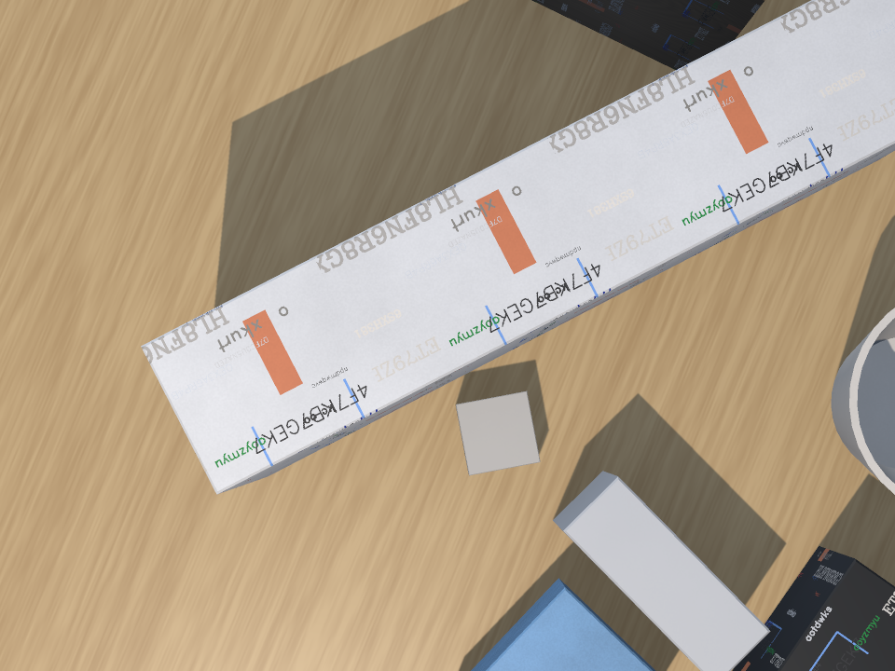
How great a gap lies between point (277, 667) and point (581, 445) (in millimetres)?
159

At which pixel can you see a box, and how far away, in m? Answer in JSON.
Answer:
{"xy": [661, 574], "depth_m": 0.732}

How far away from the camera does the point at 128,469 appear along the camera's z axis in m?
0.807

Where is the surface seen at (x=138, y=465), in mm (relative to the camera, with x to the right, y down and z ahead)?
(-131, 55, 807)

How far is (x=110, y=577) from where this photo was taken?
0.805 m

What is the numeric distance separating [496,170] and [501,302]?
0.044 metres

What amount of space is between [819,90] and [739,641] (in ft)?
0.733

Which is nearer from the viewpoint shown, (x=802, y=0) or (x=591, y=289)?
(x=591, y=289)

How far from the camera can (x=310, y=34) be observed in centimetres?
81.5

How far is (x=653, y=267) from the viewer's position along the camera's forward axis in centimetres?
62.8

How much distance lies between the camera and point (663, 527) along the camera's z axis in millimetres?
733

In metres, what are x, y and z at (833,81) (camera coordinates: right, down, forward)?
(0.128, -0.084, 0.630)

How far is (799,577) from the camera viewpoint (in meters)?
0.800

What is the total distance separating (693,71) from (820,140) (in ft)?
0.157

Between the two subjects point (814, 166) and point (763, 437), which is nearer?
point (814, 166)

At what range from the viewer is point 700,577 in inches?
28.84

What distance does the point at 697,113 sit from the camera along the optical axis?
0.629 metres

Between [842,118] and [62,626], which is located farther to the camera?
[62,626]
